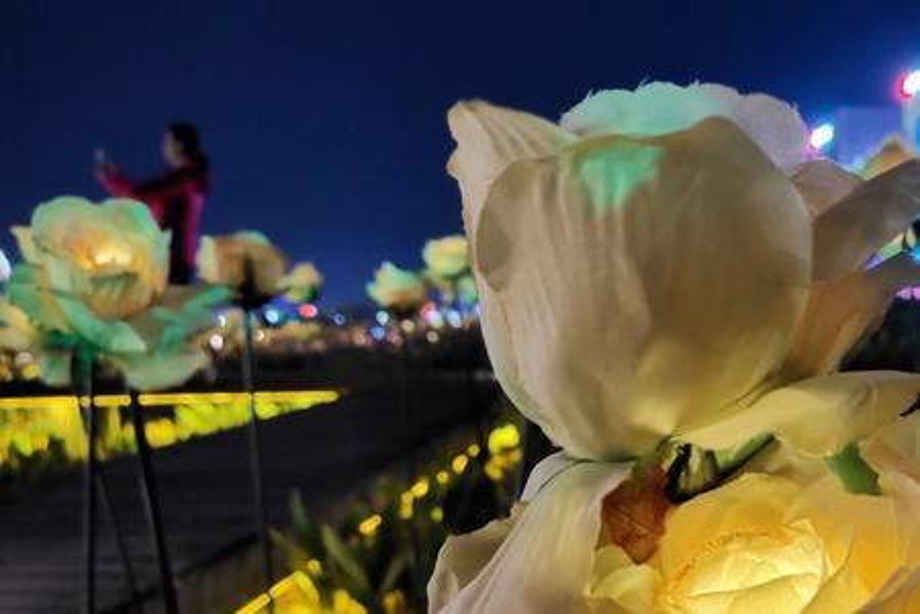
Q1. Grasp planning: width of the illuminated lotus lantern at x=107, y=293?
A1. It measures about 0.5 feet.

Q2. Straight-line distance, the metal flower stem at x=256, y=449 to the illuminated lotus lantern at x=107, y=293?
A2. roughly 1.6 feet

Q3. Which one is less deep in the scene, the green-tinted petal at x=101, y=328 or the metal flower stem at x=256, y=449?
A3. The closer one is the green-tinted petal.

